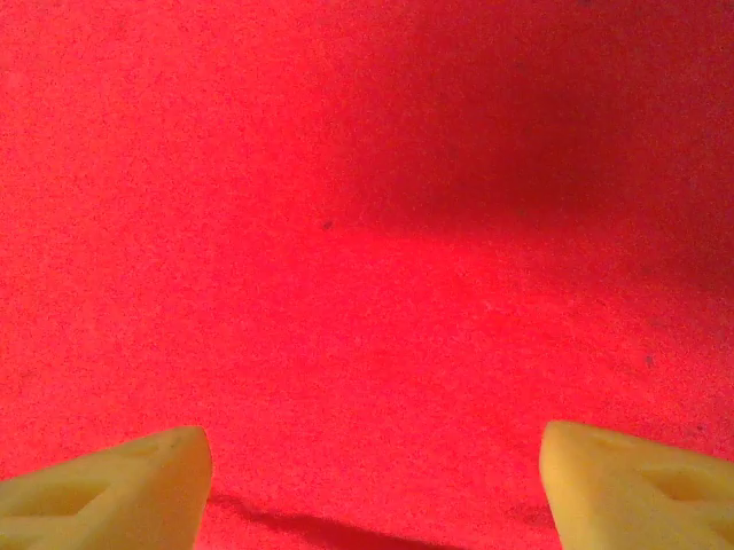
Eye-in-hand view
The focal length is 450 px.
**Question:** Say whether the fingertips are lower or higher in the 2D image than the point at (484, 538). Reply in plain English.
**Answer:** The fingertips are higher in the 2D image.

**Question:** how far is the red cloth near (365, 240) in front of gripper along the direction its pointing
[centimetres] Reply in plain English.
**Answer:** Depth-wise, along the approach, the red cloth near (365, 240) lies in front of the fingers by 8.8 cm.

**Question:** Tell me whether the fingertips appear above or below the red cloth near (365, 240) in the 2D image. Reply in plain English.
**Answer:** The fingertips appear below the red cloth near (365, 240) in the 2D image.

